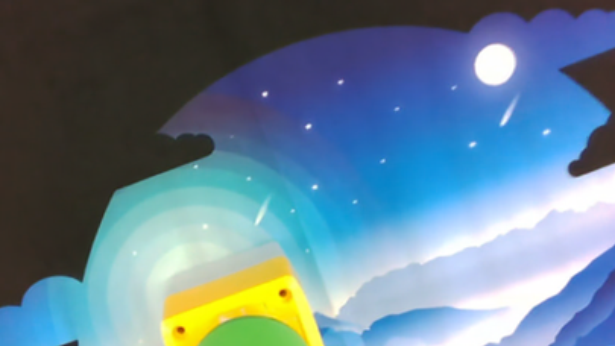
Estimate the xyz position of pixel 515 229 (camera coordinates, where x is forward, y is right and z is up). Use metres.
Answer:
(0.411, 0.121, -0.033)

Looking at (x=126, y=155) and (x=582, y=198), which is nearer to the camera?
(x=126, y=155)

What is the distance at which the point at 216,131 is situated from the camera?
375 millimetres

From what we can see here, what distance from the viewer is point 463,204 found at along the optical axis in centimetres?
40.3

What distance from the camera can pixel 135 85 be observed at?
365mm

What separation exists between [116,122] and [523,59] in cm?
22.7

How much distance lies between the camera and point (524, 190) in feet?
1.34

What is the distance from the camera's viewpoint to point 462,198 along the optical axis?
0.40 m

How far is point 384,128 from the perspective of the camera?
38.9 cm

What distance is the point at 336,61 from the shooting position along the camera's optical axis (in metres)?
0.38

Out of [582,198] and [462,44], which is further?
[582,198]

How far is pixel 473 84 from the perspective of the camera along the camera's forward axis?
1.287 ft

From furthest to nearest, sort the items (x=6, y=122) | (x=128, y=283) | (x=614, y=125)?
(x=614, y=125), (x=128, y=283), (x=6, y=122)

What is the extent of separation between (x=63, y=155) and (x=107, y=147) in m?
0.02

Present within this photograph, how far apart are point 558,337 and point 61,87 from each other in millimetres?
324

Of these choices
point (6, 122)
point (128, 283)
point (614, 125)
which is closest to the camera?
point (6, 122)

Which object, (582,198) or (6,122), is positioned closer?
(6,122)

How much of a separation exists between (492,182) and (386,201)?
62 millimetres

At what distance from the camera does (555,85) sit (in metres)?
0.40

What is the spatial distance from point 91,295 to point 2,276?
0.164 feet

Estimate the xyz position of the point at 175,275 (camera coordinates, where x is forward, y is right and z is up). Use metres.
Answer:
(0.385, -0.075, -0.058)

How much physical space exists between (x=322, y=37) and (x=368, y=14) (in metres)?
0.03

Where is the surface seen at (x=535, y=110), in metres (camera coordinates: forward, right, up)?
(0.400, 0.128, 0.035)
